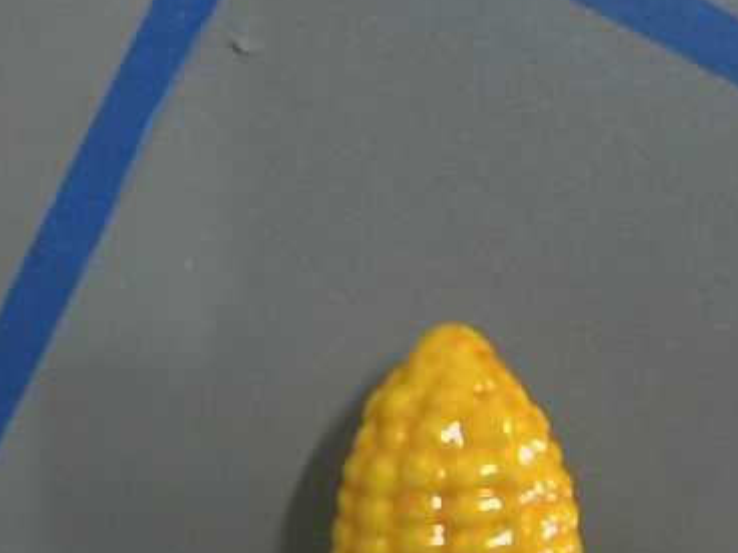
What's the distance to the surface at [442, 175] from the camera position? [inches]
about 6.2 in
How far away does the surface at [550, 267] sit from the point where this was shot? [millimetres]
about 159 mm
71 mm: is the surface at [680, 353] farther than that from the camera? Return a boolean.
true
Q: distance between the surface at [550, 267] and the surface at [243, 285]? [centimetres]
about 5.3 cm
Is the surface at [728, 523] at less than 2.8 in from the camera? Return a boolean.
false
